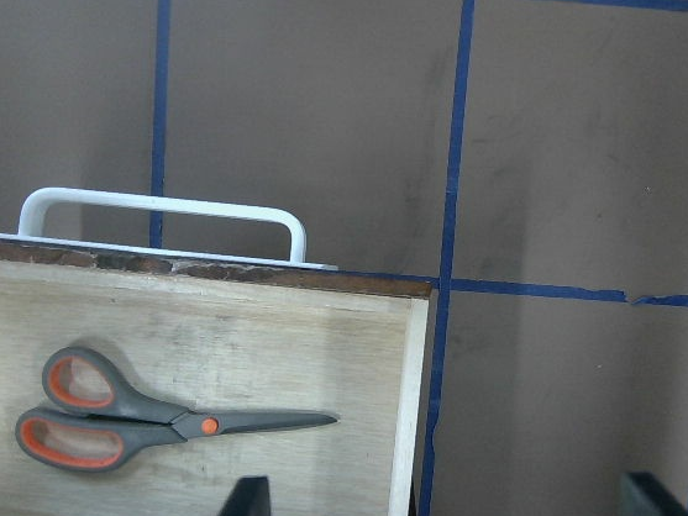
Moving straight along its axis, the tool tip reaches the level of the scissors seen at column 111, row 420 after 0.205 m.
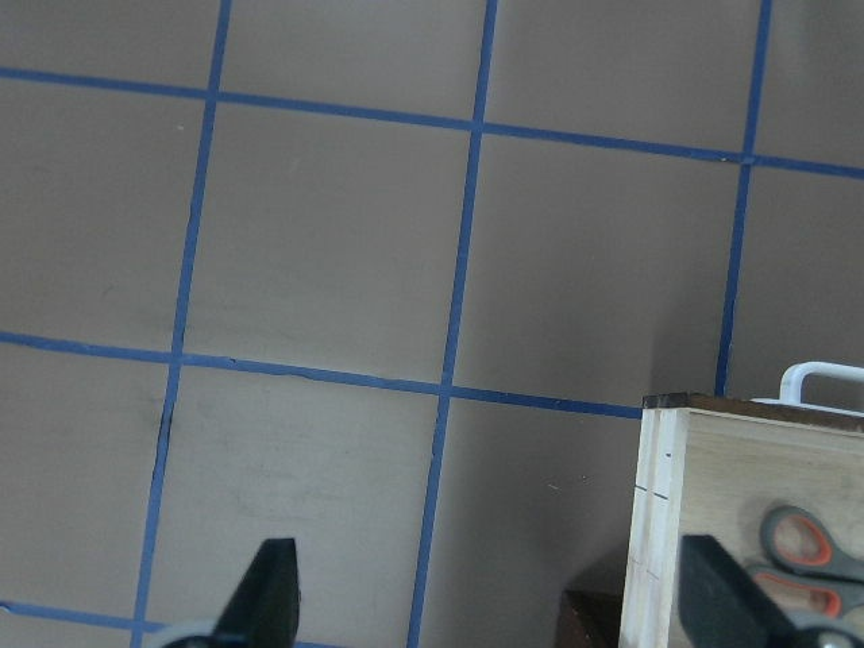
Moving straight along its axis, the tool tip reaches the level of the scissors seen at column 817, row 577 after 0.251 m.
